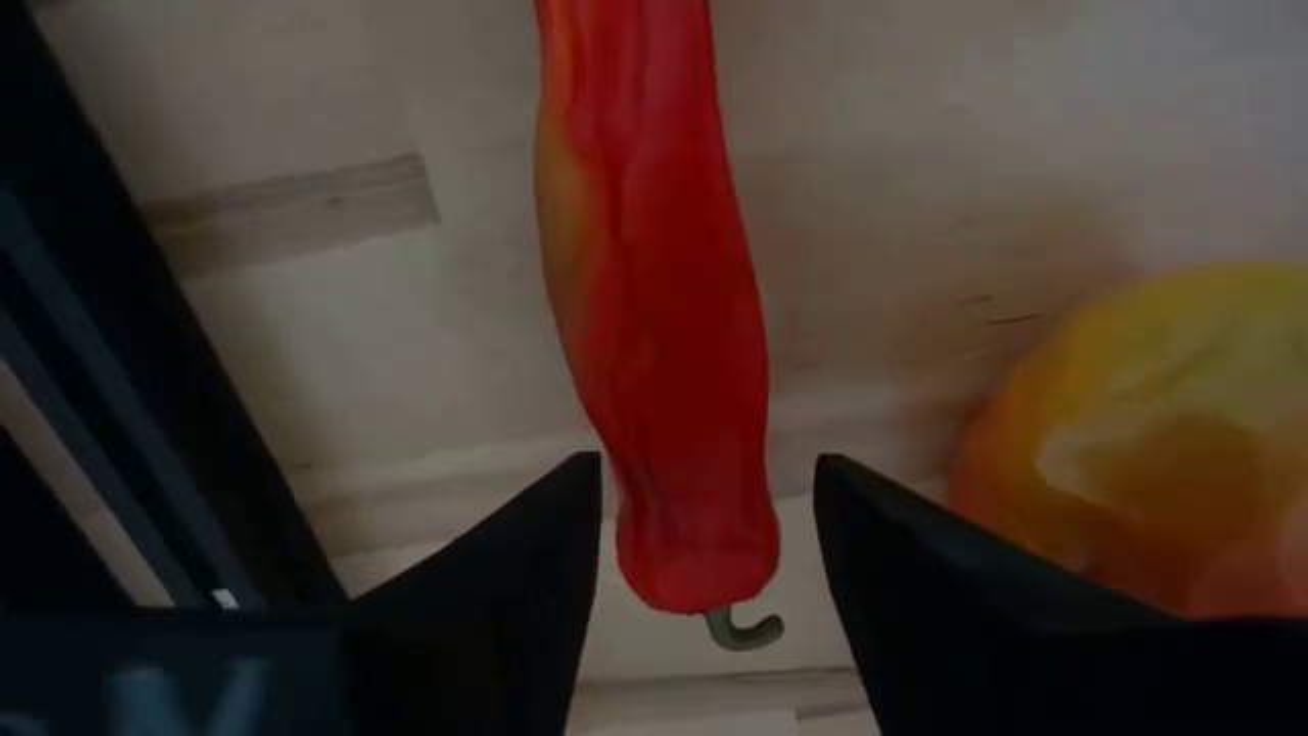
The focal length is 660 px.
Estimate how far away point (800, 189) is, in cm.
11.5
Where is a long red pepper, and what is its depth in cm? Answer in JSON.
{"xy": [642, 232], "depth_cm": 9.3}
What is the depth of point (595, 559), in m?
0.098
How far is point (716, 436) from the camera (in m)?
0.104
